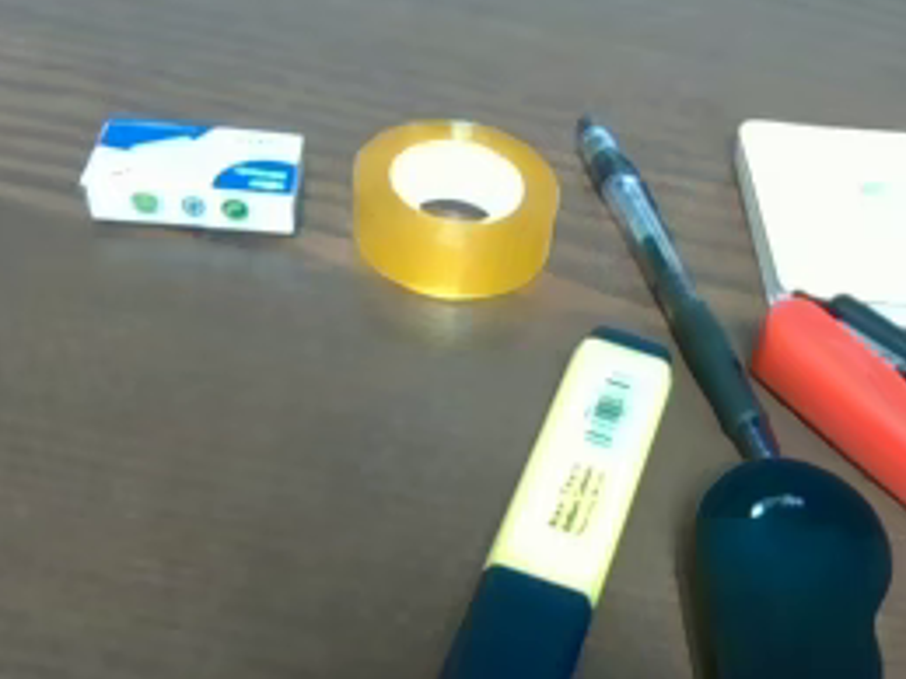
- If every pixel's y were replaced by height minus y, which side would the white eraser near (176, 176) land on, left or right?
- Left.
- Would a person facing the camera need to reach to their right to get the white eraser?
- Yes.
